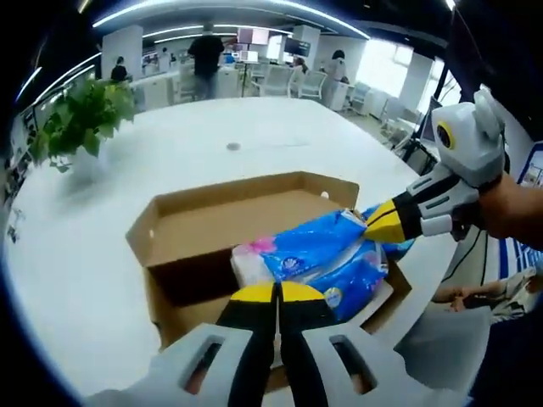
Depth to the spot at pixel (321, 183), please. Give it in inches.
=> 13.0 in.
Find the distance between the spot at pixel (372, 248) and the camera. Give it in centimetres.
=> Maybe 15.7 cm.
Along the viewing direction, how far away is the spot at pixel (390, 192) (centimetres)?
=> 46.1 cm, roughly.
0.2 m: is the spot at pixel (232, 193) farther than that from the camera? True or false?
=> true
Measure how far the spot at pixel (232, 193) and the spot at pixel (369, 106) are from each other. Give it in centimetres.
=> approx 498.3 cm
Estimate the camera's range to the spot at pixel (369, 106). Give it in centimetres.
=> About 381.4 cm.
